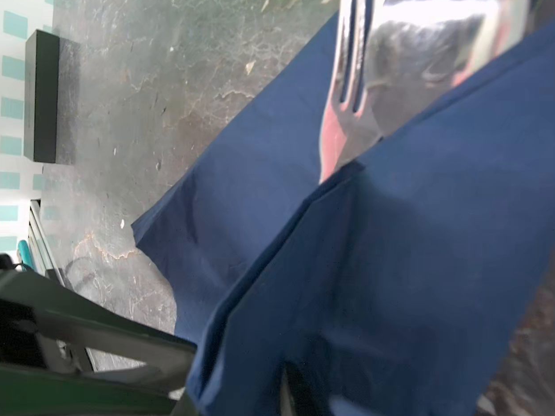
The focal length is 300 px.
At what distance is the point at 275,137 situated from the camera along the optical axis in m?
0.123

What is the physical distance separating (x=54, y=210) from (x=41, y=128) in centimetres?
10.6

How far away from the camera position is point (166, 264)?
16.2 centimetres

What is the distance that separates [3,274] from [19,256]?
1.852 feet

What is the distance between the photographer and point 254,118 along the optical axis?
13.0 cm

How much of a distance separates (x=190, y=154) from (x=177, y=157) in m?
0.015

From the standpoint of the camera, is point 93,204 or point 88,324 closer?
point 88,324

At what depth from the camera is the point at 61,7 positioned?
1.201ft

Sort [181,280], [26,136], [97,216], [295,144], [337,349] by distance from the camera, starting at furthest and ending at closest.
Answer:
[26,136] → [97,216] → [181,280] → [295,144] → [337,349]

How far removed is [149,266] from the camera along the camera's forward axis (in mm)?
201

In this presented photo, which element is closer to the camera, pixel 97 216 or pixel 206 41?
pixel 206 41

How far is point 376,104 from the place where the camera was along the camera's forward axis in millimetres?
99

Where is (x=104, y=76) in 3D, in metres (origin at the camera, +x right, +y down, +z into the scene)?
(-0.160, -0.113, 0.261)

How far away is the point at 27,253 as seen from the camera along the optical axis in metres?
0.496

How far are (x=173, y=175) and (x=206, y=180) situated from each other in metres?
0.050

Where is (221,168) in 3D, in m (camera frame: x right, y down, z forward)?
(-0.027, -0.017, 0.138)

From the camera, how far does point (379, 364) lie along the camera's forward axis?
87 mm

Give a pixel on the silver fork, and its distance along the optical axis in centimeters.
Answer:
(349, 51), 10.4 centimeters
